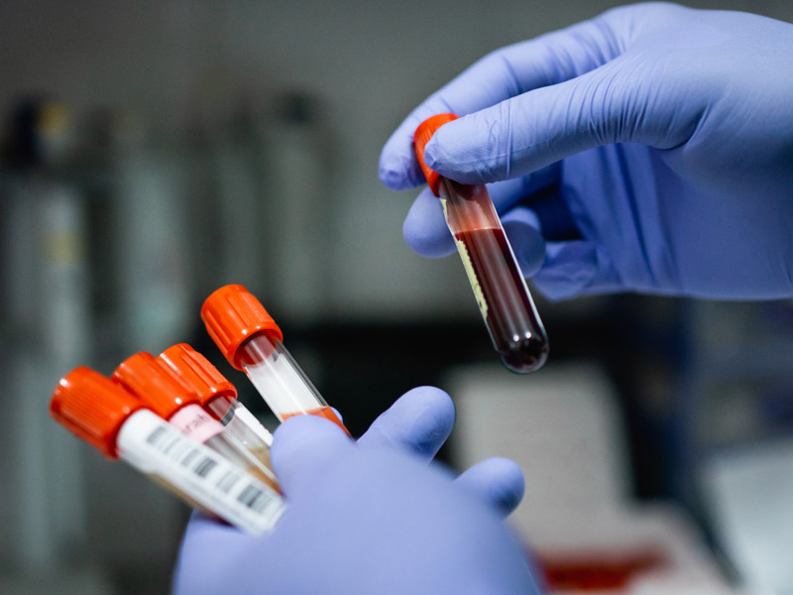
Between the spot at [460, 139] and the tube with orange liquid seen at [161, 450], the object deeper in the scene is the spot at [460, 139].
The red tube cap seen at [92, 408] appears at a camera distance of 9 inches.
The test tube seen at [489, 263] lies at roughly 9 inches from the camera.
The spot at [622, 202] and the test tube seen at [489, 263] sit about 4 inches from each other.
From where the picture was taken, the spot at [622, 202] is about 13 inches away.
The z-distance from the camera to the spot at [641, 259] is 13 inches.
